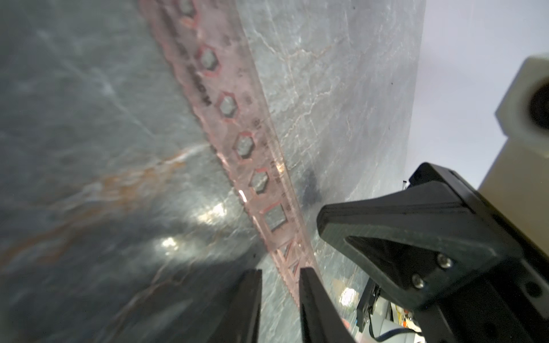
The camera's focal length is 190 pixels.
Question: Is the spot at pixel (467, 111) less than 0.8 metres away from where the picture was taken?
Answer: Yes

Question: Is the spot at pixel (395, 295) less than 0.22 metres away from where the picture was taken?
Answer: Yes

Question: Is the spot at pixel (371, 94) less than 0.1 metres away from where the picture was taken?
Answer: No

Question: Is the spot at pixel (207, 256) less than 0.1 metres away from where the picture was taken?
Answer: Yes

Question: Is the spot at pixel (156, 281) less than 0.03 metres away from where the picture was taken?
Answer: No

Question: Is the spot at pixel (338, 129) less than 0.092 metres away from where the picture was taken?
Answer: No

